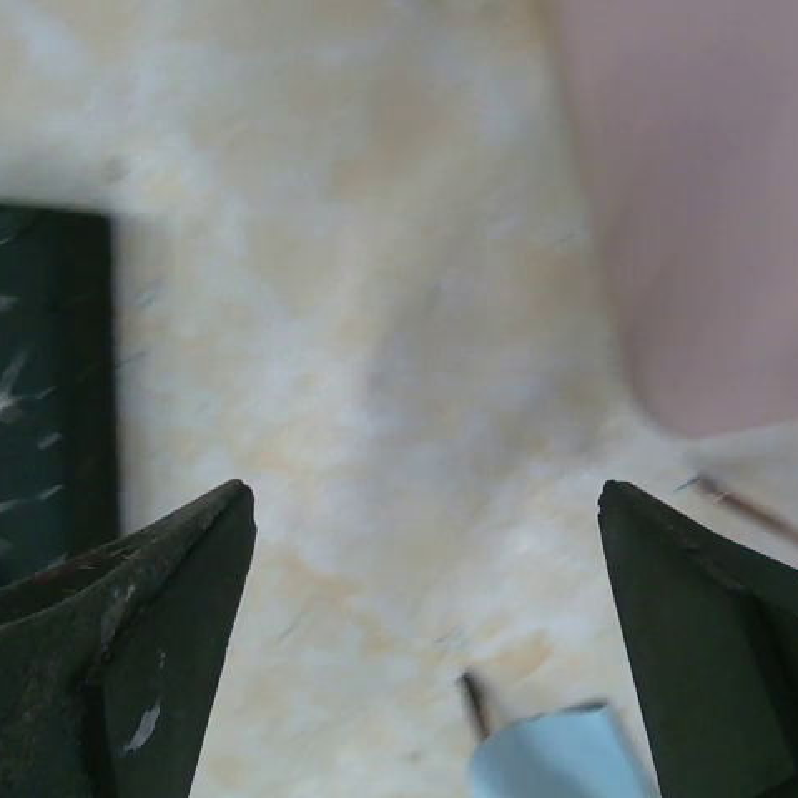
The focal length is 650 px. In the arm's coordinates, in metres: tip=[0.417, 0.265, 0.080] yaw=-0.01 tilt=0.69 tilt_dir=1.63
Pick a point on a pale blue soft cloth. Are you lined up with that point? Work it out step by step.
Pale blue soft cloth: at (564, 755)
Going straight down, the gripper lands at: (444, 432)
Gap right in the picture ~ 0.043 m
Gap up in the picture ~ -0.117 m
Picture right, in the arm's axes = (cos(yaw), sin(yaw)) = (cos(-0.01), sin(-0.01)) = (1.000, -0.010)
Picture up, in the arm's axes = (-sin(yaw), cos(yaw)) = (0.010, 1.000)
Move = gap right * picture right + gap up * picture up = 0.043 * (1.000, -0.010) + (-0.117) * (0.010, 1.000) = (0.042, -0.117) m
Target = tip + move = (0.417, 0.265) + (0.042, -0.117) = (0.459, 0.148) m
Length of the move = sqrt(0.042**2 + (-0.117)**2) = 0.124 m
Lined up (within 0.02 m)? 0.124 >= 0.02, so no
